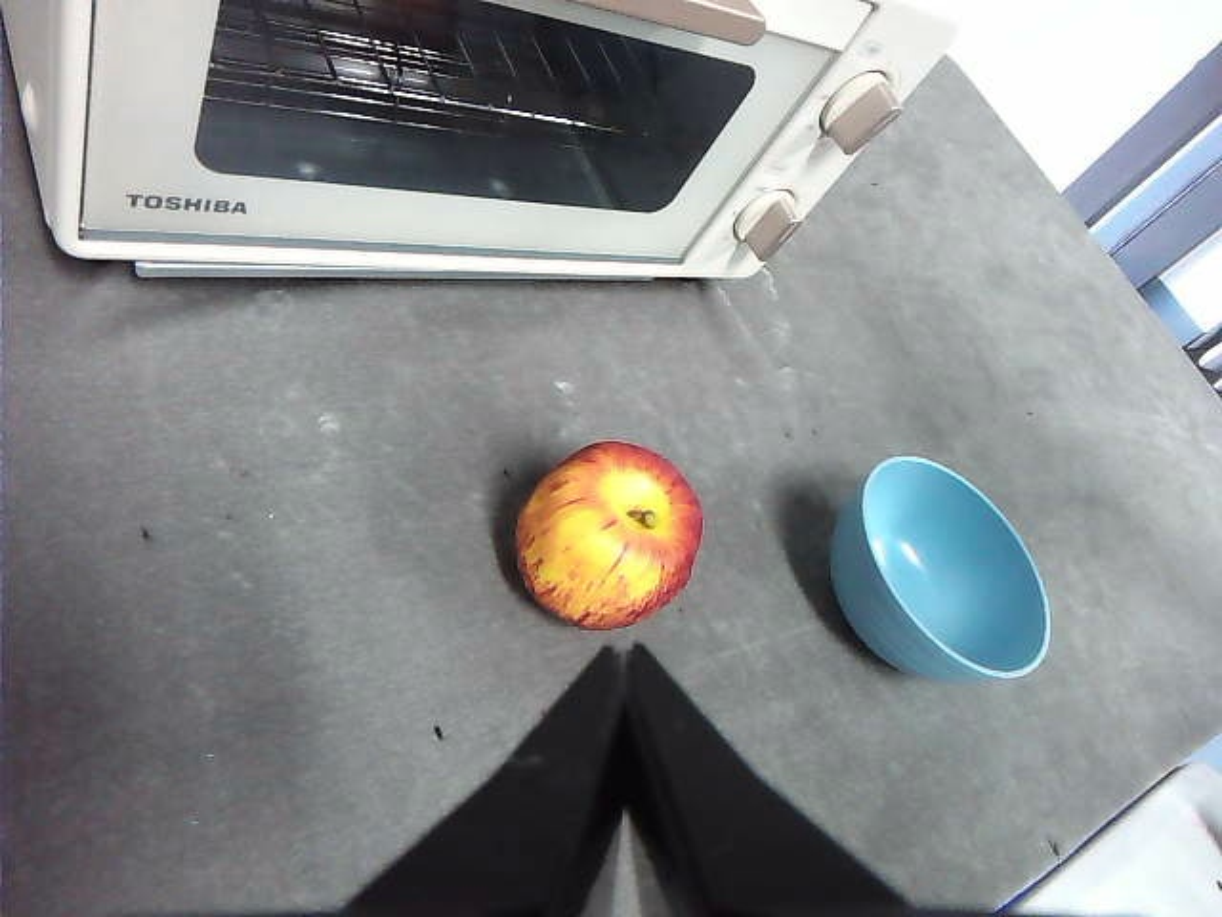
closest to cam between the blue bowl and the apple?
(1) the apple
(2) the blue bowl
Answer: 1
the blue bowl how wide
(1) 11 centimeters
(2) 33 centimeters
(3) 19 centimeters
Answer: 1
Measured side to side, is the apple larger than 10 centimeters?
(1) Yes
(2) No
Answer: 2
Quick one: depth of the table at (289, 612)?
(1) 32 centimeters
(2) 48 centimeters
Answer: 1
